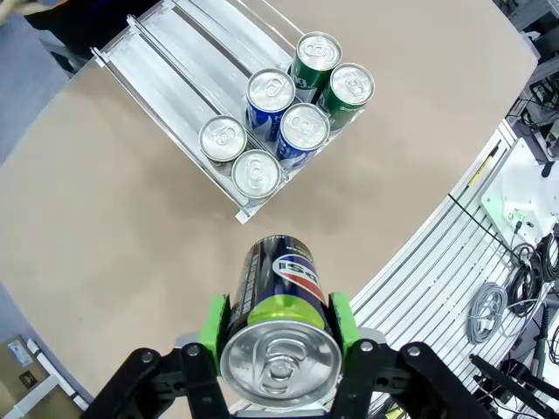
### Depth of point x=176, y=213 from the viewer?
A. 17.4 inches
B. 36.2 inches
A

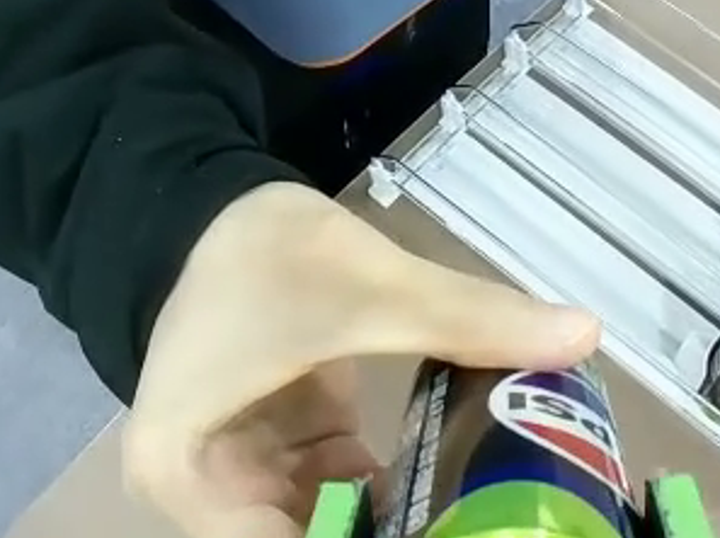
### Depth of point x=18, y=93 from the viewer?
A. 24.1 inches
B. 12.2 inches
B

